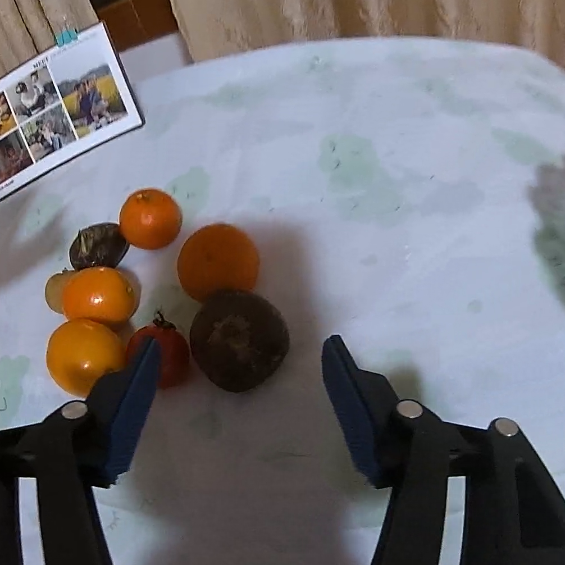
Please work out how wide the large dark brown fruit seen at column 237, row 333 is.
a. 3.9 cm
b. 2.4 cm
a
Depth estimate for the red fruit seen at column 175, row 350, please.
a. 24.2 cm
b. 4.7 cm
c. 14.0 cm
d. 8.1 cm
c
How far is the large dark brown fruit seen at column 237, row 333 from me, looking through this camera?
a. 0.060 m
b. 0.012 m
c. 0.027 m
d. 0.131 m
d
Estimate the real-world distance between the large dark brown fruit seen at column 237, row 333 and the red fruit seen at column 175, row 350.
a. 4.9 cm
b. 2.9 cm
b
